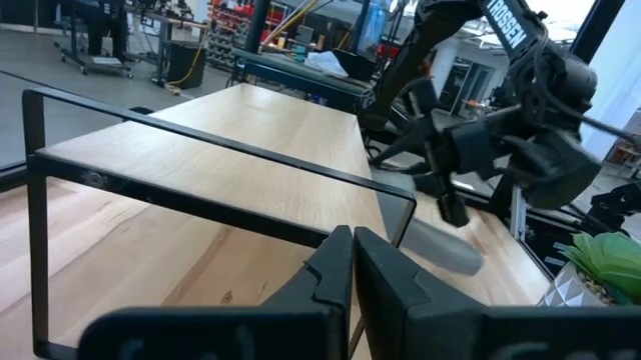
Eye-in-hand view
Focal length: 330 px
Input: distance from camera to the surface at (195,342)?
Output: Approximately 35 millimetres.
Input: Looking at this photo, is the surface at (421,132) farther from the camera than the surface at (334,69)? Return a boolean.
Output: False
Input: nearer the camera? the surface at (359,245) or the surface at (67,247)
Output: The surface at (359,245).
